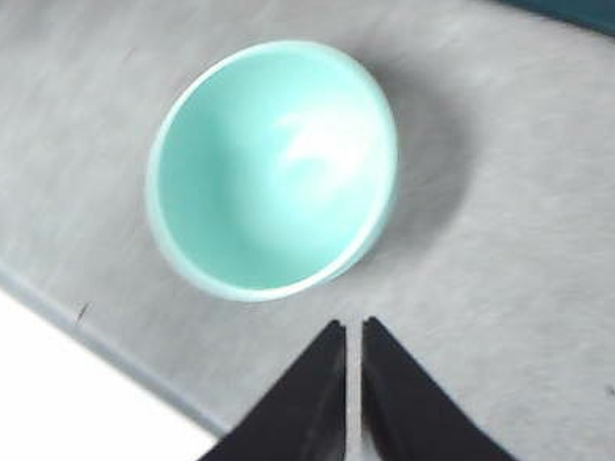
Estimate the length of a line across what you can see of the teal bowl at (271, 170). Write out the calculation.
Actual size ≈ 12.6 cm
Edge pixels: (148, 220), (394, 121)
Size in pixels = sqrt((394 - 148)^2 + (220 - 121)^2) = 265 px
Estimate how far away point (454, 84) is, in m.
0.36
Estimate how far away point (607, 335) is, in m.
0.30
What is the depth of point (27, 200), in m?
0.43
